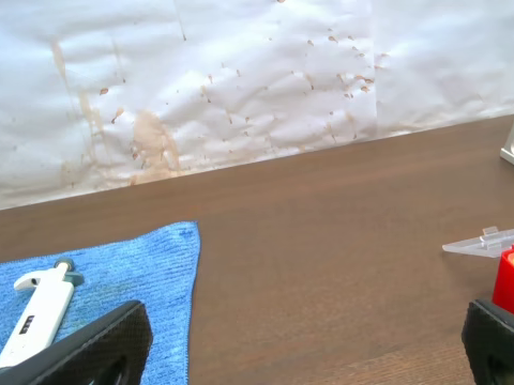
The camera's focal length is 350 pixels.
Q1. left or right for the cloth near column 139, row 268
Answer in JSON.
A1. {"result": "left"}

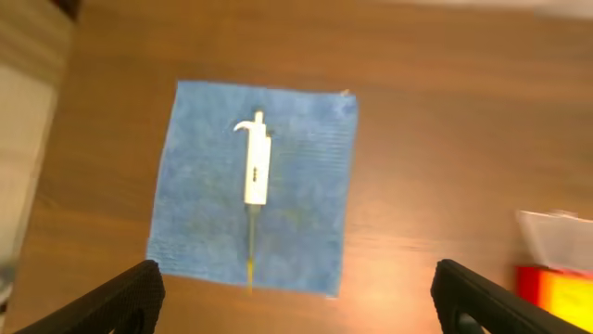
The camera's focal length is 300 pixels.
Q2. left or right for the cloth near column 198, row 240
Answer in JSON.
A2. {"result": "left"}

